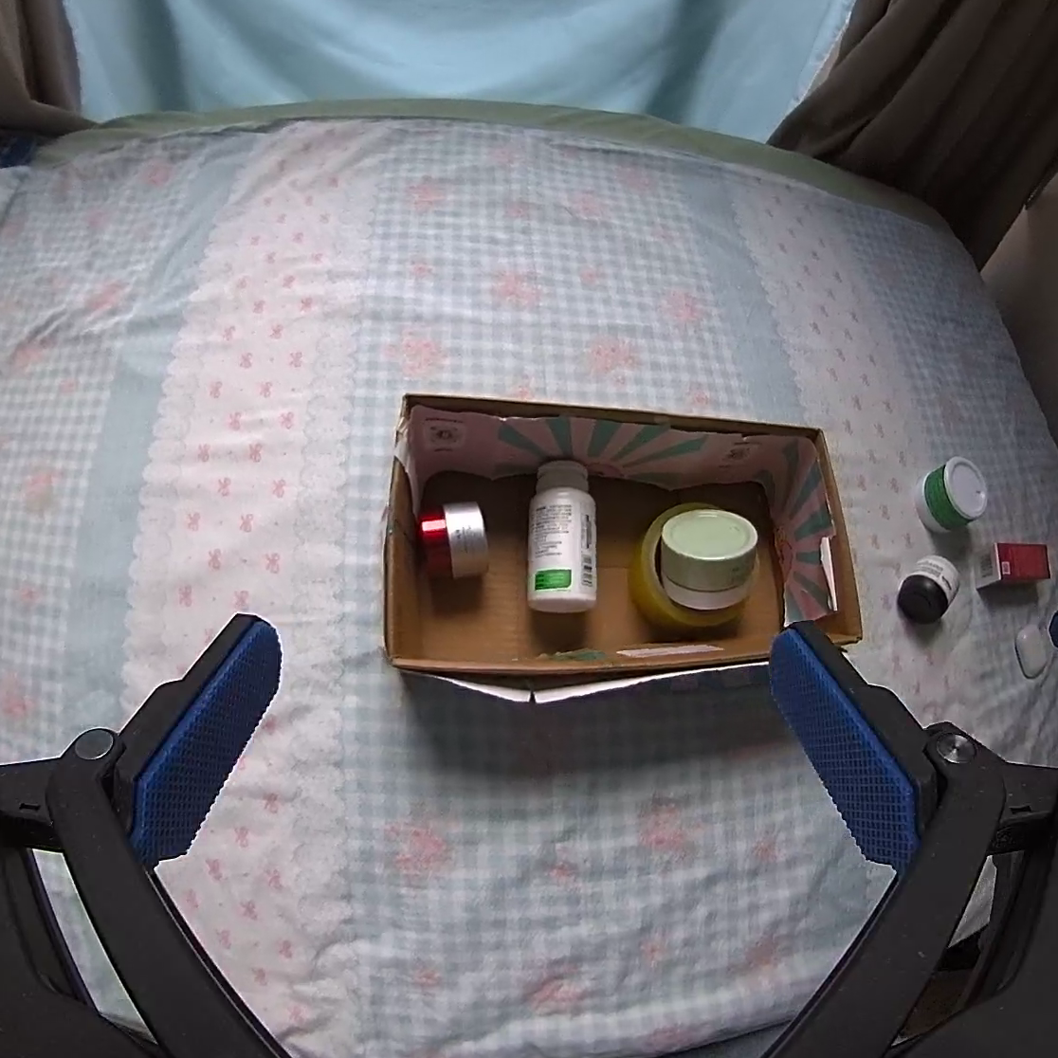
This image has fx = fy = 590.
Operator: Depth to the cardboard box located at [471, 631], please. Report lengths in inches. Use a full sentence.
Robot: The distance from the camera to the cardboard box located at [471, 631] comes out to 15.9 inches.
Operator: How wide is the white pill bottle, for grasping purposes? Report lengths in inches. Use a full sentence.
Robot: Measured across, the white pill bottle comes to 1.8 inches.
Operator: From this vantage point, how far off is the yellow tape roll? Report lengths in inches. Use a full sentence.
Robot: The distance between the lens and the yellow tape roll is 15.9 inches.
Operator: How much length does the white pill bottle have? Report lengths in inches. Use a full sentence.
Robot: Judging from the image, the white pill bottle is about 4.4 inches long.
